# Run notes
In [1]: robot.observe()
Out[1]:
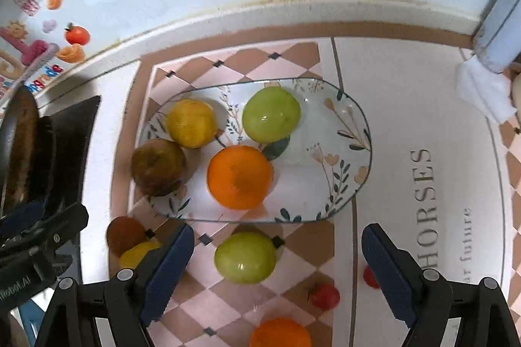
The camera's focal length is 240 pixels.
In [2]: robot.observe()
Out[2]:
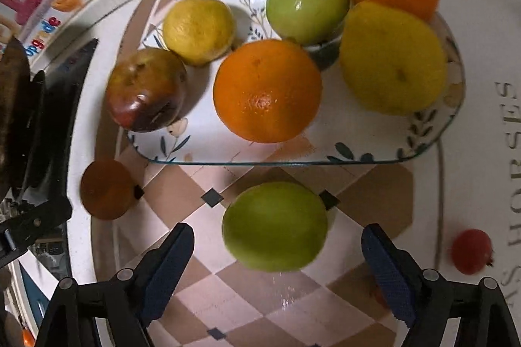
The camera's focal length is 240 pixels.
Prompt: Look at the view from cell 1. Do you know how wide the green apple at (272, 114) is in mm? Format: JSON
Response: {"estimate_mm": 60}

